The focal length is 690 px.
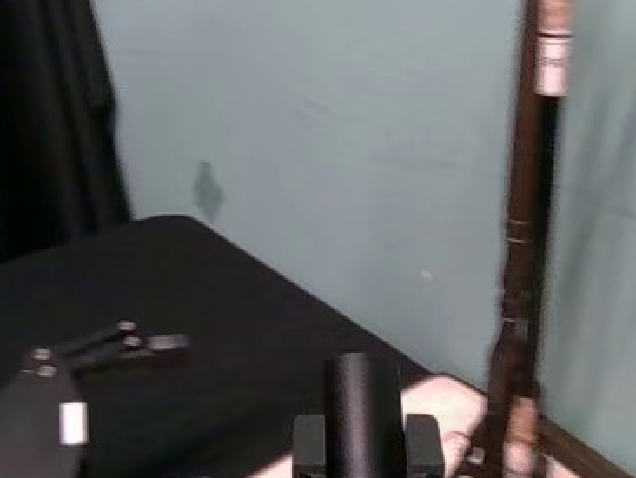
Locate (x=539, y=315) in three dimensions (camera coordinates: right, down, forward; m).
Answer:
(0.090, 0.031, 0.276)

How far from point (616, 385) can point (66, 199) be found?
0.730 m

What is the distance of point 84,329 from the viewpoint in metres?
0.617

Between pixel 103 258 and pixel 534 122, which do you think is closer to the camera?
pixel 534 122

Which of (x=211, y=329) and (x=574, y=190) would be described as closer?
(x=574, y=190)

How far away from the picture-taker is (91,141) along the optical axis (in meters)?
0.905

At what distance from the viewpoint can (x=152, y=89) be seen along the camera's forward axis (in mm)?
794

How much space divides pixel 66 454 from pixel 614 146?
30.2cm

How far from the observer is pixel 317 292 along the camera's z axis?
0.640 metres

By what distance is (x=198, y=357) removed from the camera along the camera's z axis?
1.842 feet

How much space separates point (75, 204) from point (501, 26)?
0.685m

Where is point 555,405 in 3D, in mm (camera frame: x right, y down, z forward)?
(155, 109, 445)

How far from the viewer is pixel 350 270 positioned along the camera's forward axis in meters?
0.587

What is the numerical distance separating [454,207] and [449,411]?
142 millimetres

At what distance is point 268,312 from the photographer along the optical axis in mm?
615

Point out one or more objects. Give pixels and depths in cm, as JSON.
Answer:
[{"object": "marker", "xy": [367, 449], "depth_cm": 15.5}]

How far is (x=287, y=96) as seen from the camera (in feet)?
1.898

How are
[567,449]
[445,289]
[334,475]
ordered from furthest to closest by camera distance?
[445,289] > [567,449] > [334,475]
